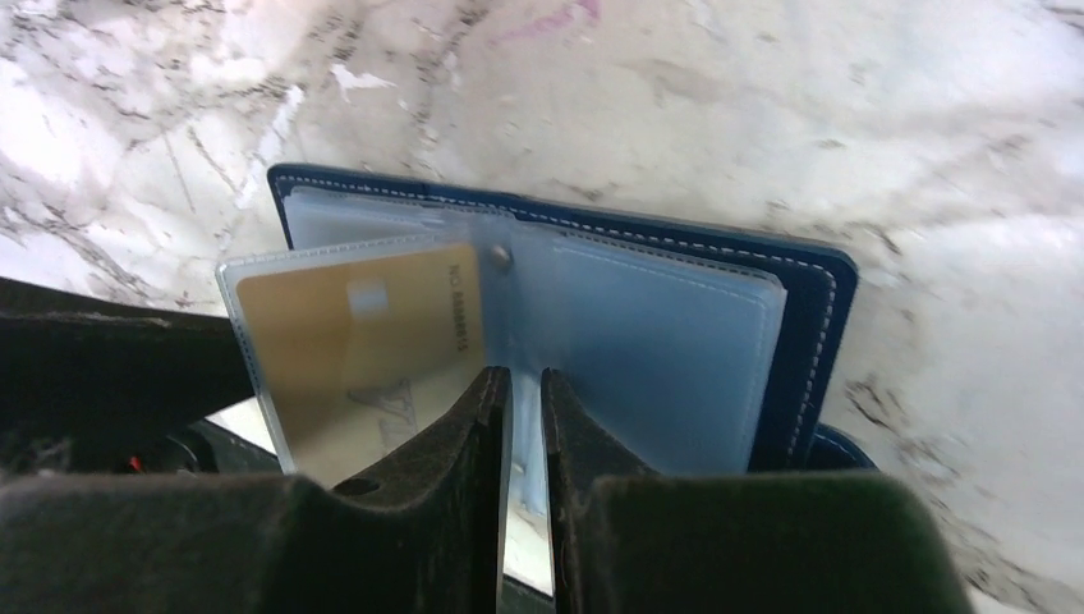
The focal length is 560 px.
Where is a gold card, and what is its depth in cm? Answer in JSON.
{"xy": [363, 326], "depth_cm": 13.3}
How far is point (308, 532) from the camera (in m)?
0.036
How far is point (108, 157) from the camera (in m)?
0.216
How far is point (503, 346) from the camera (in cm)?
15.2
